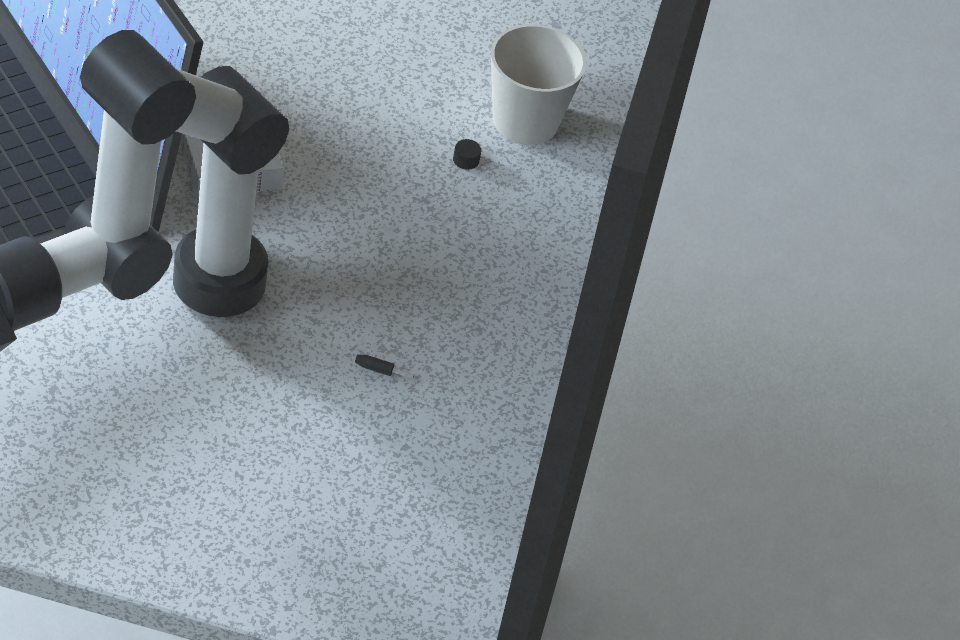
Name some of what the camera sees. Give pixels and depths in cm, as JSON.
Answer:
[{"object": "plug", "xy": [380, 366], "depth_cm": 214.7}, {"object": "cup", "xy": [533, 81], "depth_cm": 236.4}]

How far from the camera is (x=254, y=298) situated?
7.113ft

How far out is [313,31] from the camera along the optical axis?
239.9cm

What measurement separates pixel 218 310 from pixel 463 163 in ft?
0.896

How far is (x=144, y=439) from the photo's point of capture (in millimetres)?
2080

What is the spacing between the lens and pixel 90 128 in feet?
7.393

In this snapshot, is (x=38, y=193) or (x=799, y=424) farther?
(x=799, y=424)

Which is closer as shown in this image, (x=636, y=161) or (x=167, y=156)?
(x=636, y=161)

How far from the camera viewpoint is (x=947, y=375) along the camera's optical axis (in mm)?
3496

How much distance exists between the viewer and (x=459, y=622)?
2.009m

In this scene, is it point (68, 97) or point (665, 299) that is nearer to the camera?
point (68, 97)

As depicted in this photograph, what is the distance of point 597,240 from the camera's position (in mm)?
1586

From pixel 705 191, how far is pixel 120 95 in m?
1.827

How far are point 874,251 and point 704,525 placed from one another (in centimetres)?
54.0

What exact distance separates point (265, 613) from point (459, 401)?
257mm

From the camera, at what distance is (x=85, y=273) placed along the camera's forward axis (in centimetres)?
200.5

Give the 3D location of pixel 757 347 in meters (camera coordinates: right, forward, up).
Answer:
(0.353, 3.484, -0.035)

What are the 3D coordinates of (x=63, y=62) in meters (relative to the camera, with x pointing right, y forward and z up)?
(-0.345, 2.268, 0.213)
